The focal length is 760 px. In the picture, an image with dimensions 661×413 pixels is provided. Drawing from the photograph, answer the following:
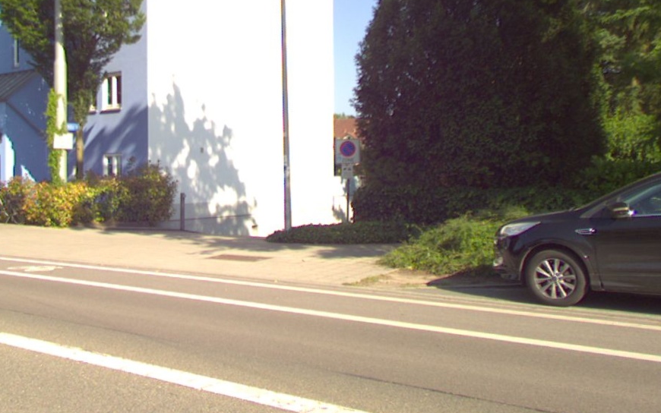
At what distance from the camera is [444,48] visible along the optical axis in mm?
16197

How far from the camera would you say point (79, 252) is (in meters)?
15.9

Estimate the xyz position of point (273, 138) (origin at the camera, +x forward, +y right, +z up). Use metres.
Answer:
(30.00, -2.30, 2.60)

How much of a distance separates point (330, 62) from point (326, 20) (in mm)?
1817

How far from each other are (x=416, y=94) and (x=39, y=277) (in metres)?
9.02

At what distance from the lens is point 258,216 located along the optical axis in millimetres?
29276

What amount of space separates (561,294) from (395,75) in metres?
7.84

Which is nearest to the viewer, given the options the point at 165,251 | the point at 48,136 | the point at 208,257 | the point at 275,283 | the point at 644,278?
the point at 644,278

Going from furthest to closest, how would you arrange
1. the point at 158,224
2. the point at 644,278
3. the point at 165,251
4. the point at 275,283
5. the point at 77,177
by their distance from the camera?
the point at 158,224 → the point at 77,177 → the point at 165,251 → the point at 275,283 → the point at 644,278

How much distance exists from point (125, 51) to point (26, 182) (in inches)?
223

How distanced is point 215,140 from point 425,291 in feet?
56.9

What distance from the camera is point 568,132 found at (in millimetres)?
16895

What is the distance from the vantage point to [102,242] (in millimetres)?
18164

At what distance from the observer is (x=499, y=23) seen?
53.4 feet

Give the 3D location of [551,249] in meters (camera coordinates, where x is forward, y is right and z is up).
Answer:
(10.03, 2.66, -0.49)

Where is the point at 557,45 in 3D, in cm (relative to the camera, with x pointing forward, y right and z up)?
(1747, 483, 342)

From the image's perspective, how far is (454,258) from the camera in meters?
12.5

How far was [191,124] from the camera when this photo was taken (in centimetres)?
2581

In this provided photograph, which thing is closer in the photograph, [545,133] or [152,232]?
[545,133]

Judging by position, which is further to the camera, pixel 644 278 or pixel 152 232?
pixel 152 232

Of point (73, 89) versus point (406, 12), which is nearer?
point (406, 12)

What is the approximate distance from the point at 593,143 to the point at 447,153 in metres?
2.96

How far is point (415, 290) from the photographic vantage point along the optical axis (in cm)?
1078
